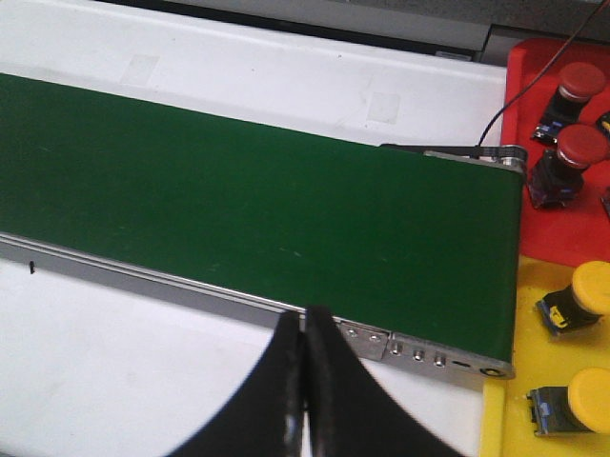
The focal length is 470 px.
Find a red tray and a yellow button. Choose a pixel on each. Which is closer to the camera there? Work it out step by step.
Red tray: at (570, 235), depth ≈ 41.0 cm
Yellow button: at (589, 386), depth ≈ 27.9 cm
Depths: 27.9 < 41.0
Closer: yellow button
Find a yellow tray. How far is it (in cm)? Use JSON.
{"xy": [545, 361], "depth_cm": 36.0}
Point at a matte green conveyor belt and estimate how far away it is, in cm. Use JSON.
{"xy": [388, 237], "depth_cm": 34.4}
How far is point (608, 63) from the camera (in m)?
0.474
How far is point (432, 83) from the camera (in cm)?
50.9
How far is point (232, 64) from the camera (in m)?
0.537
